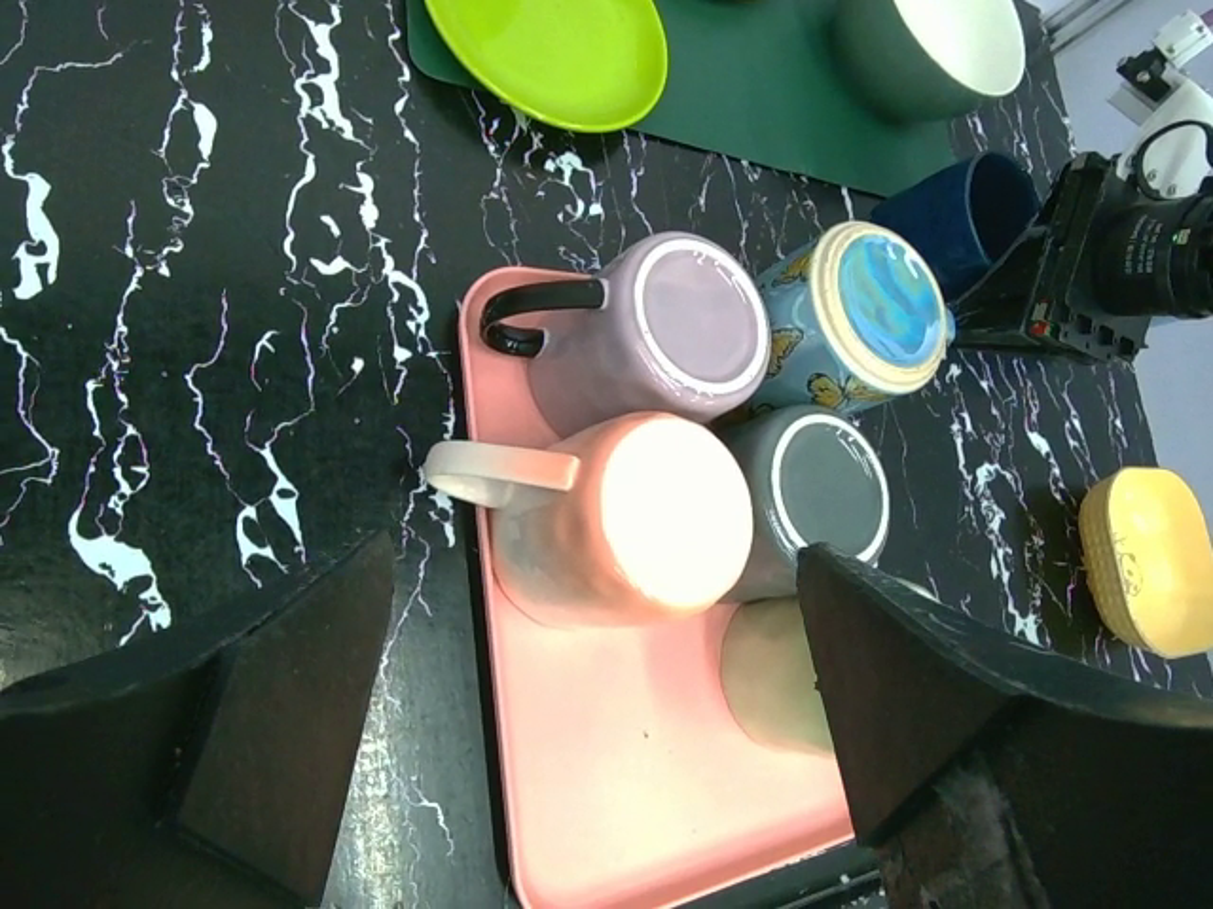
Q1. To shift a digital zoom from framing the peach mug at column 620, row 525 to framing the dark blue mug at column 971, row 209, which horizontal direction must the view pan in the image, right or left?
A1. right

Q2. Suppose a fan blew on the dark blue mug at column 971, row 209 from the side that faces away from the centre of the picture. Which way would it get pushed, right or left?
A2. left

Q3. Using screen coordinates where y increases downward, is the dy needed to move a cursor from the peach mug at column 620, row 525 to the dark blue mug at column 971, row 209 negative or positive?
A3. negative

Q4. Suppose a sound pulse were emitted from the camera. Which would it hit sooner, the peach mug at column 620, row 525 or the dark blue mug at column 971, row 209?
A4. the peach mug

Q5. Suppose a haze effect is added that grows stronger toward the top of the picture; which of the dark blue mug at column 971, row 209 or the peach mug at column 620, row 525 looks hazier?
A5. the dark blue mug

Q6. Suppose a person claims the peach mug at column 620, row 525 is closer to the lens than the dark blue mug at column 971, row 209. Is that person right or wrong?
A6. right

